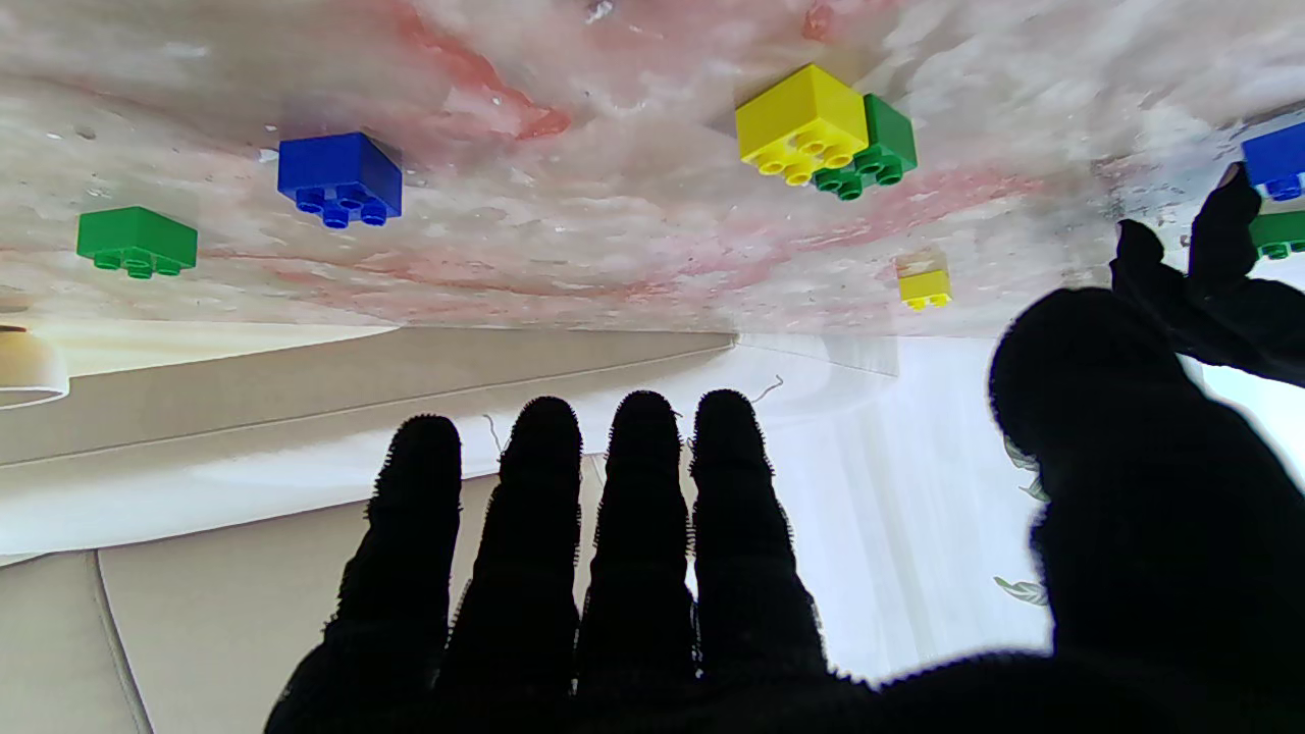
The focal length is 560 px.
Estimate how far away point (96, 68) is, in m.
0.16
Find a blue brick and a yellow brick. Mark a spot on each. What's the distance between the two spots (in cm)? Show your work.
Blue brick: at (337, 176), depth ≈ 19.6 cm
Yellow brick: at (803, 136), depth ≈ 18.3 cm
Gap in the image plane ≈ 16.1 cm
Depth gap = 19.6 - 18.3 = 1.3 cm
Total distance = sqrt(gap in the image plane^2 + depth gap^2) = sqrt(16.1^2 + 1.3^2) = 16.2 cm
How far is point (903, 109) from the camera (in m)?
0.20
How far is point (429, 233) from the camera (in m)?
0.29
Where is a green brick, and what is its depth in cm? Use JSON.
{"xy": [134, 241], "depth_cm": 24.4}
